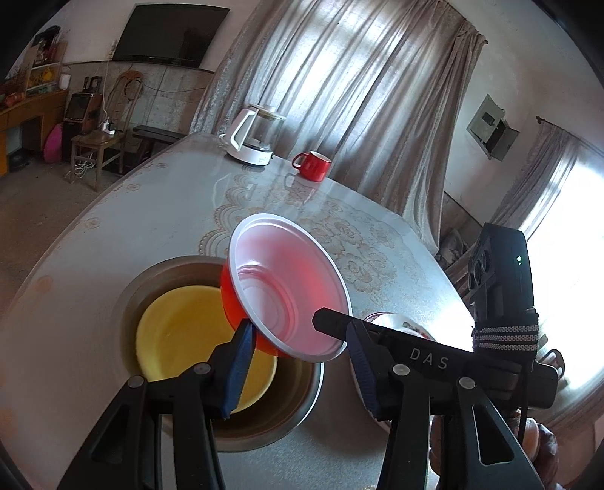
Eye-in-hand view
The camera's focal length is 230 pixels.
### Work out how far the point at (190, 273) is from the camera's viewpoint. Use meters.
Roughly 0.200 m.

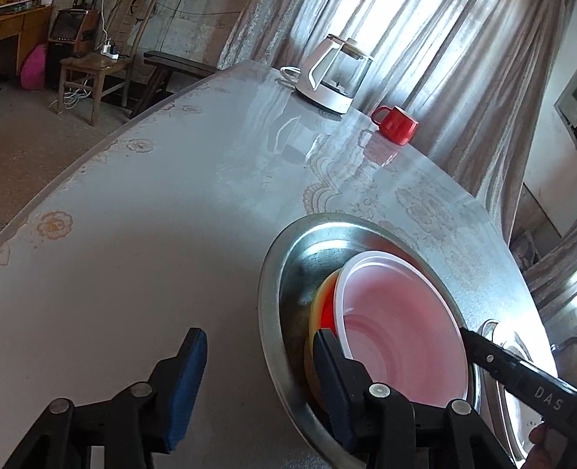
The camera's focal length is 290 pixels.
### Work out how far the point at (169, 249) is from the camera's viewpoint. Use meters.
Roughly 0.174 m.

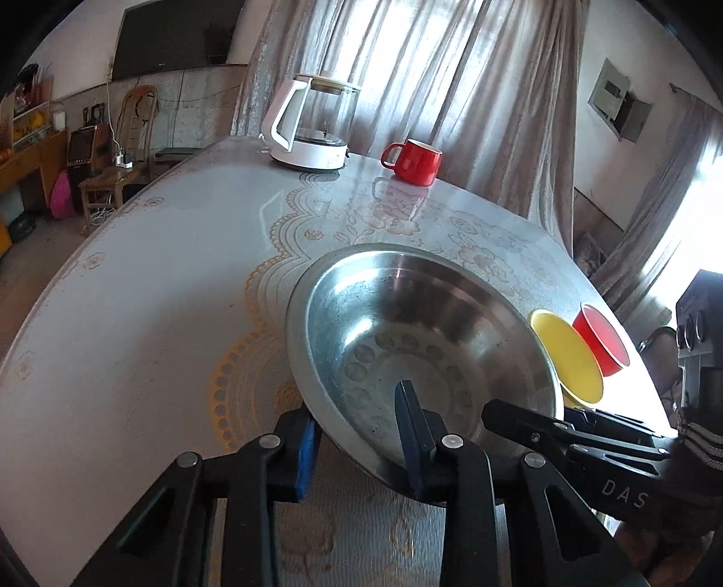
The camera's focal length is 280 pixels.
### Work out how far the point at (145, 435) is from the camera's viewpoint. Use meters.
Roughly 0.104 m.

